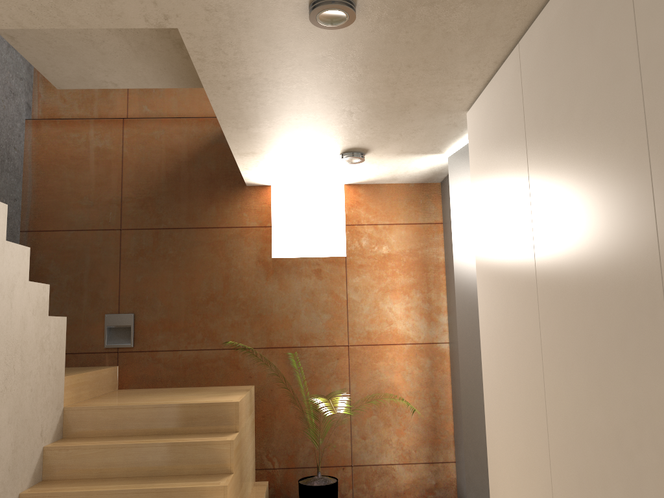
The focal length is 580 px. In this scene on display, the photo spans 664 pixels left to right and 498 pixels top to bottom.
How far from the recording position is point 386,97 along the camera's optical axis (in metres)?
2.97

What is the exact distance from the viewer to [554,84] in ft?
6.76

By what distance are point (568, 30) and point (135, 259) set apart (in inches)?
144

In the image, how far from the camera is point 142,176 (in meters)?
4.69

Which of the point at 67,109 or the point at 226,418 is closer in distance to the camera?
the point at 226,418

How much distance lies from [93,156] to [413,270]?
9.07 ft

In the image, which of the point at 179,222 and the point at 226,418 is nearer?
the point at 226,418

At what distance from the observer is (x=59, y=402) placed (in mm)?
3412

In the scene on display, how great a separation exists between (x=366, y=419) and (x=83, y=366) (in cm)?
224

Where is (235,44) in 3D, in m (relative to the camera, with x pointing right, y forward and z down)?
(-0.40, 2.37, -0.84)

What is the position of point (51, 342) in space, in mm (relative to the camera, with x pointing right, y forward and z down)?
(-1618, 3318, 537)

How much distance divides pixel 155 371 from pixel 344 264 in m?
1.70

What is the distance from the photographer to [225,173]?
4.72m

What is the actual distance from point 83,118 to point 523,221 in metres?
3.91

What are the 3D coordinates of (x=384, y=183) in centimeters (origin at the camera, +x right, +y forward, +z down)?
(44, 476, -54)

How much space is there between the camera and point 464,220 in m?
3.70

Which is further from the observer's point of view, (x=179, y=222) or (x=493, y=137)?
(x=179, y=222)

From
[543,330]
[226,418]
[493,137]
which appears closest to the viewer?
[543,330]

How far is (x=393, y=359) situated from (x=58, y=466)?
8.06 feet

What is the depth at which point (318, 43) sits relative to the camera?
2.39m

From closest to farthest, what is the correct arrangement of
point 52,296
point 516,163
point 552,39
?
point 552,39, point 516,163, point 52,296

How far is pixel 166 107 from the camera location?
4878mm

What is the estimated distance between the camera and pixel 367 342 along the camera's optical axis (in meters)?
4.58
